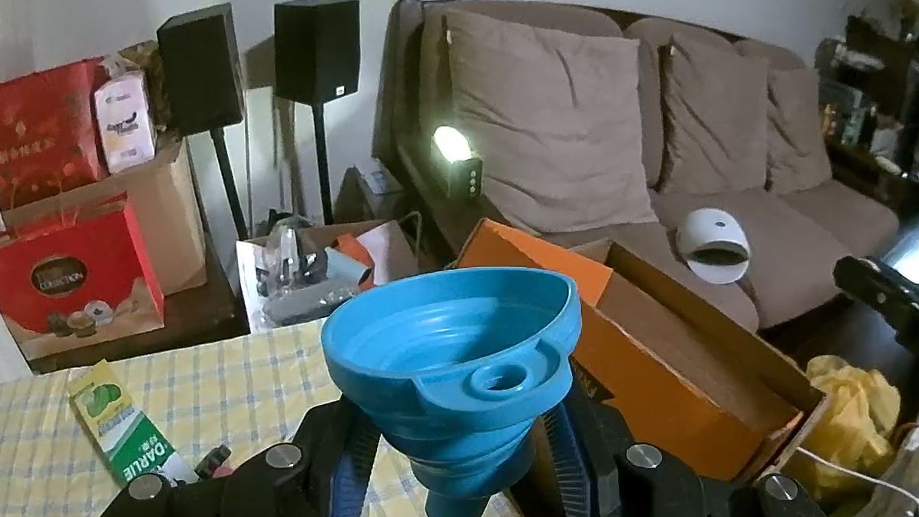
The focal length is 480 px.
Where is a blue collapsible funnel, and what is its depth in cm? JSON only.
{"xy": [475, 381], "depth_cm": 8.2}
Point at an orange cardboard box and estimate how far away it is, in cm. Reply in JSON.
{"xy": [650, 370], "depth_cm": 26.5}
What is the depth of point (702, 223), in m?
0.984
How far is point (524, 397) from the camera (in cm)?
8.2
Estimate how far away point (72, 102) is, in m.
0.558
